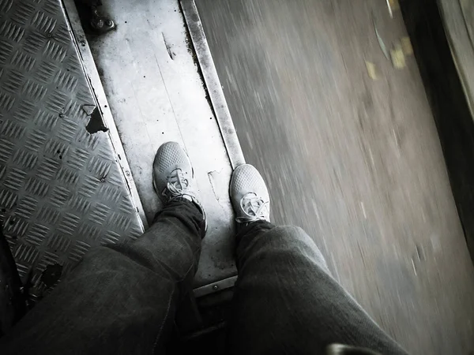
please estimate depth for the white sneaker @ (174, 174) 1.307 meters.
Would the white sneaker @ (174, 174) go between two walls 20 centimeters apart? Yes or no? Yes.
